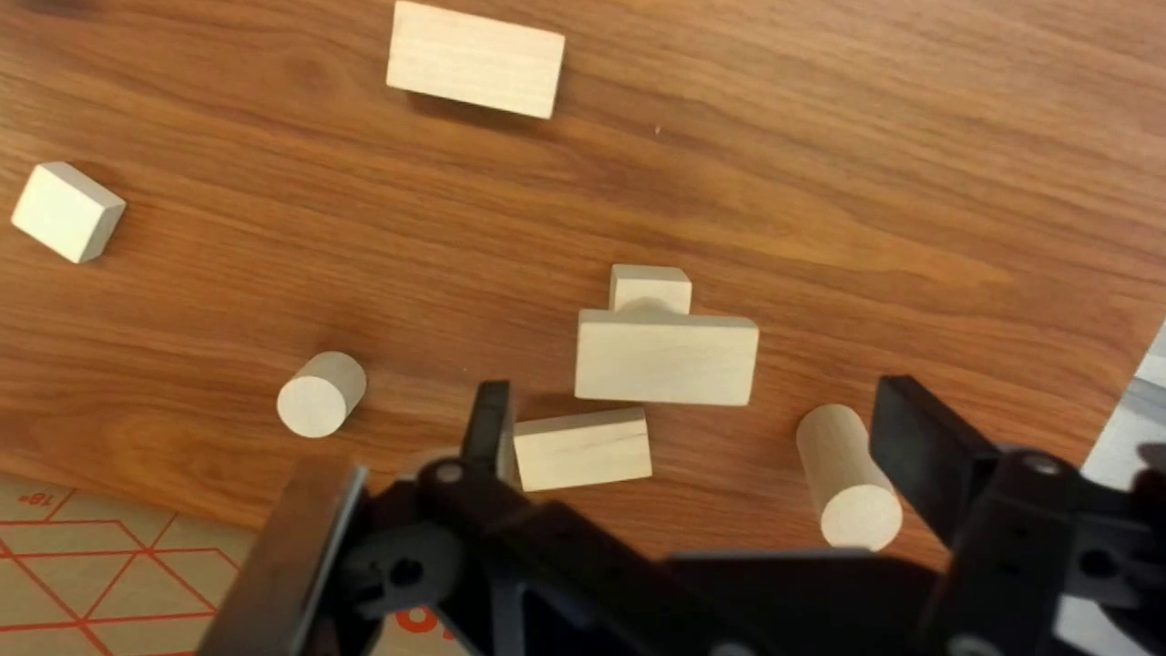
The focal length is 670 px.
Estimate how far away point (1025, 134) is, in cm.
27.8
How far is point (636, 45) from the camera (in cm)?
27.0
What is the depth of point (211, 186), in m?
0.290
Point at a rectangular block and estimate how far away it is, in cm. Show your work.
Position in the image: (475, 60)
Edge pixels: (391, 42), (558, 76)
Size in pixels = √((558 − 391)² + (76 − 42)²) = 170 px
True size ≈ 6.2 cm
Depth = focal length × true size ÷ size in pixels = 670 × 6.2 ÷ 170 = 24.4 cm
